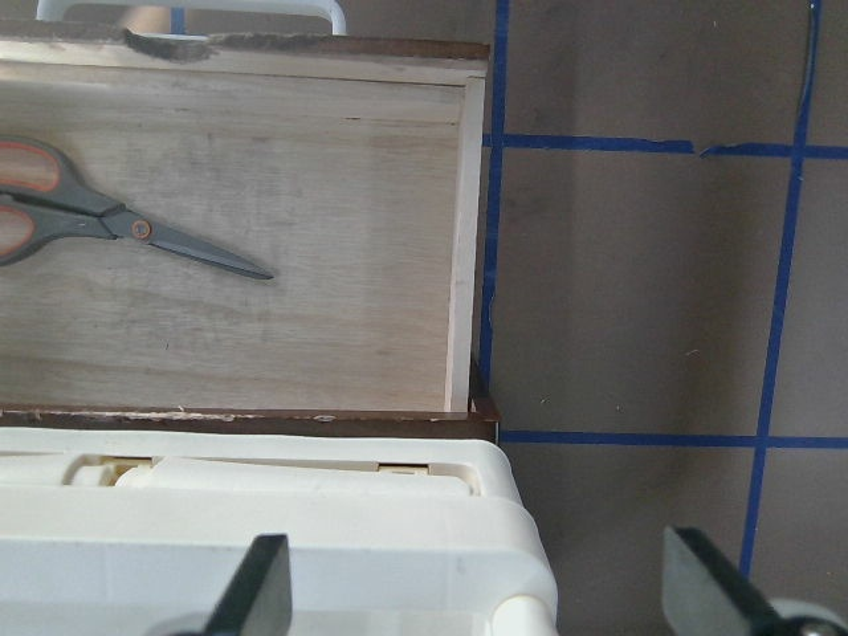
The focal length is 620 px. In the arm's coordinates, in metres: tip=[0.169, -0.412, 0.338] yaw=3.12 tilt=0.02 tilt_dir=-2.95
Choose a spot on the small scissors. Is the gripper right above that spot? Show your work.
Small scissors: at (48, 204)
Spot straight below the gripper: (448, 416)
Offset right in the image ≈ -0.224 m
Offset up in the image ≈ 0.109 m
Image right, in the arm's axes = (cos(yaw), sin(yaw)) = (cos(3.12), sin(3.12)) = (-1.000, 0.022)
Image up, in the arm's axes = (-sin(yaw), cos(yaw)) = (-0.022, -1.000)
Move = offset right × image right + offset up × image up = -0.224 × (-1.000, 0.022) + 0.109 × (-0.022, -1.000) = (0.222, -0.114) m
Goal = tip + move = (0.169, -0.412) + (0.222, -0.114) = (0.391, -0.526) m
Distance to move = √(0.222² + (-0.114)²) = 0.250 m
Lined up (within 0.02 m)? 0.250 ≥ 0.02, so no
